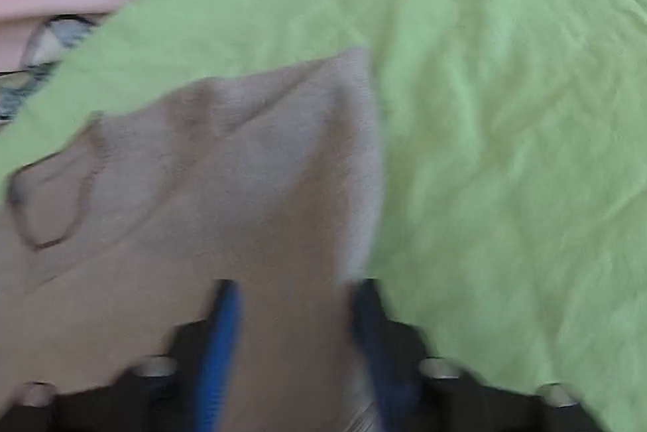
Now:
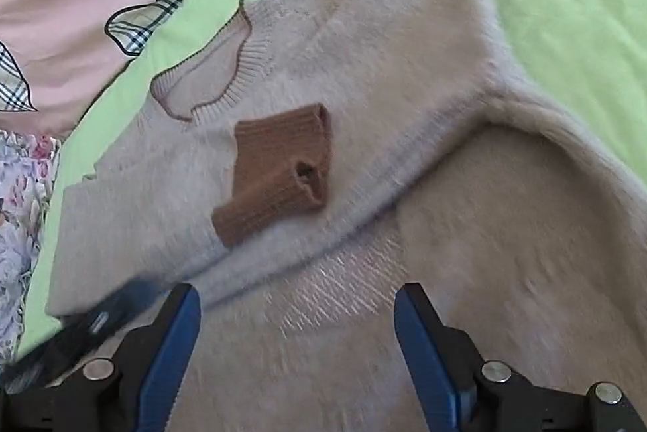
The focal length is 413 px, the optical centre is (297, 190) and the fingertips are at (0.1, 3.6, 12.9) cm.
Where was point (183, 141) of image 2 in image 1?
[27, 279]
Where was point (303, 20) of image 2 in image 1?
[156, 167]
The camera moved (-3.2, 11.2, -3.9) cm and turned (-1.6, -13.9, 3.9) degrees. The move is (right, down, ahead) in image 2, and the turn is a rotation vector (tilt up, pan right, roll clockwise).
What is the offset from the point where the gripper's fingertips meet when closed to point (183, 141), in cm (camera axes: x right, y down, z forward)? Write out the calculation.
Same point in image 1: (27, 279)
Lens distortion: too large to triangulate
Depth by eye ~ 33.4 cm
Right of the camera ~ -9.5 cm
Down from the camera ~ -4.1 cm
Offset = (right, down, depth) - fingertips = (-9.5, -4.1, 33.4) - (0.1, 3.6, 12.9) = (-9.6, -7.7, 20.5) cm
Would closing now pinch that exact spot? no
